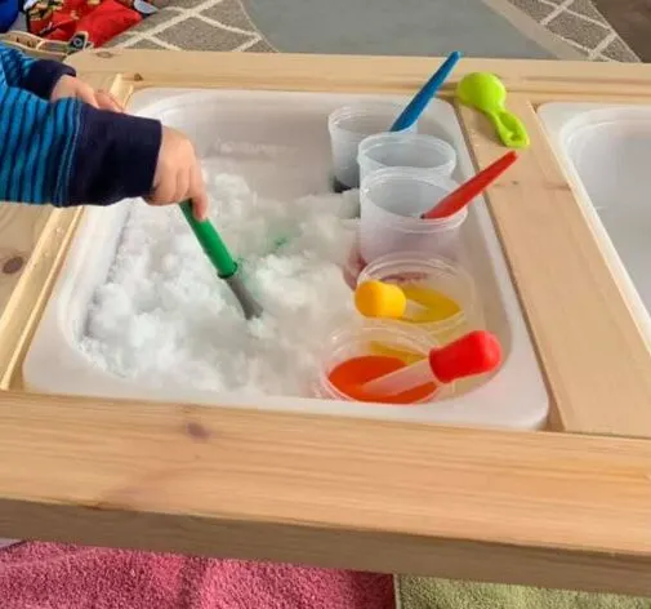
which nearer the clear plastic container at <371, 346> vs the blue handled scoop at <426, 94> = The clear plastic container
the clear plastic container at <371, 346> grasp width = 0.08 m
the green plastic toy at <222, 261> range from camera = 1.06 m
